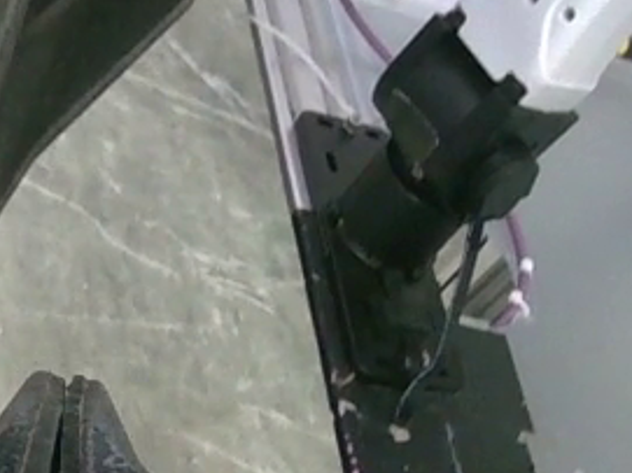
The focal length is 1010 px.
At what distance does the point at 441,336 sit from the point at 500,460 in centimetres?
7.3

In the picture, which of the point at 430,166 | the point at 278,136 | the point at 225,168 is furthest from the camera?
the point at 278,136

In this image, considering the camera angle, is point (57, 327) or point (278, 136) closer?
point (57, 327)

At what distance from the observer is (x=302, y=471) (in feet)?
1.609

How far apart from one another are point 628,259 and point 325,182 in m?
0.241

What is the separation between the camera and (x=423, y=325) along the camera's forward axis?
580 mm

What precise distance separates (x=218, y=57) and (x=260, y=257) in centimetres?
17.0

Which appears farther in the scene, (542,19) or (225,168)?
(225,168)

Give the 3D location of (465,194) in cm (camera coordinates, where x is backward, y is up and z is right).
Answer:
(-52.3, 2.0, 7.0)

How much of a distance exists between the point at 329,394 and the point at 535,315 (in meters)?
0.178

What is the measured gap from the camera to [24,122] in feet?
0.460

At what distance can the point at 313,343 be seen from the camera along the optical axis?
1.800ft

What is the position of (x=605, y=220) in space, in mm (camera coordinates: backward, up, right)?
(-765, 10, 198)

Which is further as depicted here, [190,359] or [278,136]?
[278,136]

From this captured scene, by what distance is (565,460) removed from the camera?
584mm

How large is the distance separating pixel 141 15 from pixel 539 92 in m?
0.350

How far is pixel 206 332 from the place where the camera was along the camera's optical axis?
1.691 ft

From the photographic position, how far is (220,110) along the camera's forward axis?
2.089 feet

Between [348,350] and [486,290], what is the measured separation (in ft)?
0.398

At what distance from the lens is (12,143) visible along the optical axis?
0.451 ft

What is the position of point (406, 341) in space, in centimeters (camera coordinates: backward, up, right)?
(-56.7, -5.7, 4.7)

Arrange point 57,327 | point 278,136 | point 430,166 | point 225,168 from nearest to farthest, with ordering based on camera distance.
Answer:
point 57,327, point 430,166, point 225,168, point 278,136

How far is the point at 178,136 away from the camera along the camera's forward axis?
60.3cm
